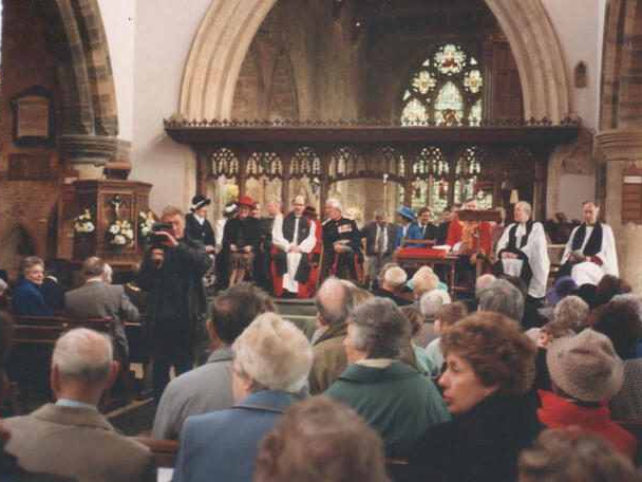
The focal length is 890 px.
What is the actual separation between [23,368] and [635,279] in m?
8.57

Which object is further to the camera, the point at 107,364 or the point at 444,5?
the point at 444,5

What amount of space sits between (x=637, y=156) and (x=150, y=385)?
24.7 feet

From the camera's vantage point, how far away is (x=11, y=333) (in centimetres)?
238

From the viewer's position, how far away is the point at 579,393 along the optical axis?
2698 millimetres

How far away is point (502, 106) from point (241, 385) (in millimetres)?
17414

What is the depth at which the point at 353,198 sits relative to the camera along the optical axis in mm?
25653

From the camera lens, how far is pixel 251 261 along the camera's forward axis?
11.4 metres

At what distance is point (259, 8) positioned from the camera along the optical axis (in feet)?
48.4

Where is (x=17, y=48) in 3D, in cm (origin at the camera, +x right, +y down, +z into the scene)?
(-501, -318, 1467)

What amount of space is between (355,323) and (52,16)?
1207 cm

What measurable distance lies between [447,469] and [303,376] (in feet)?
1.83

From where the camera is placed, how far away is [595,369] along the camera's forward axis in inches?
105

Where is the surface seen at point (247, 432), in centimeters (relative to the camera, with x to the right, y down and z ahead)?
(-20, 53, 246)

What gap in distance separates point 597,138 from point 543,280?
352 cm

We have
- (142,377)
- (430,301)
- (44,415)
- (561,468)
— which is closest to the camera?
(561,468)

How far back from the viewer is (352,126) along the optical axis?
1339cm

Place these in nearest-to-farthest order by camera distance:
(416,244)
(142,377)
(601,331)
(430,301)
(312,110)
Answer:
1. (601,331)
2. (430,301)
3. (142,377)
4. (416,244)
5. (312,110)

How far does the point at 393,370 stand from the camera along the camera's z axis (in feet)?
10.1

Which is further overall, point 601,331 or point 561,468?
point 601,331

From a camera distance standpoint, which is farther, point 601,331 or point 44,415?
point 601,331

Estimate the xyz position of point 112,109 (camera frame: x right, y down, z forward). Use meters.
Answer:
(-3.32, -2.09, 14.14)

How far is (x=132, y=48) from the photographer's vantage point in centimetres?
1460
